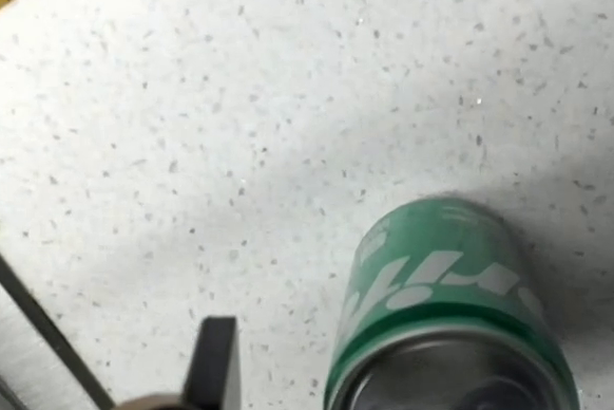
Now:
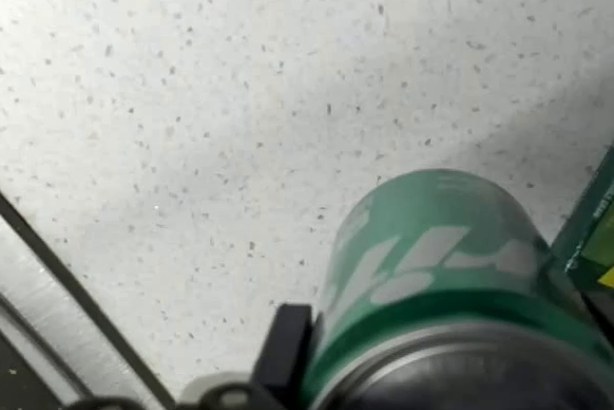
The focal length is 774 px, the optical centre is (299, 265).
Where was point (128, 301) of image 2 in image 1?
out of view
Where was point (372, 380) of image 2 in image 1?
moved
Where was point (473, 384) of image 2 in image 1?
moved
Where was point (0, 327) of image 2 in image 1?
out of view
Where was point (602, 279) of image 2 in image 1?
out of view
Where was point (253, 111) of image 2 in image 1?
[328, 239]
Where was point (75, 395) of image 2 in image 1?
out of view
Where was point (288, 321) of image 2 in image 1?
on the gripper
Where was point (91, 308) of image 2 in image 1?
out of view
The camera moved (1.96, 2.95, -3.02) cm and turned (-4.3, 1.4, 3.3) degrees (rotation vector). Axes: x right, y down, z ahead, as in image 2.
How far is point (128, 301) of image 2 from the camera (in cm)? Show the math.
Same point in image 1: out of view, so can't triangulate
Depth ≈ 33.1 cm
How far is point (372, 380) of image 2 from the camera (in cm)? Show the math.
Same point in image 1: it moved, so can't triangulate
Depth ≈ 12.9 cm
